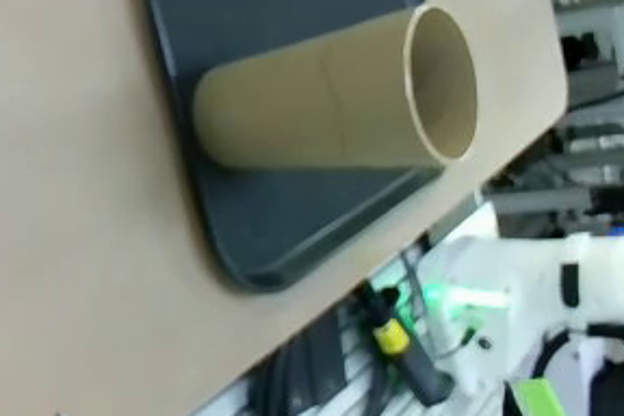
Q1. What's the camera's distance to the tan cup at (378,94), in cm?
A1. 38.5 cm or so.

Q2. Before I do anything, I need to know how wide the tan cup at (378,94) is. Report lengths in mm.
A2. Approximately 73 mm.

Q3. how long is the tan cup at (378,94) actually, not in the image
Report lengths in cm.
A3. 16.7 cm end to end.

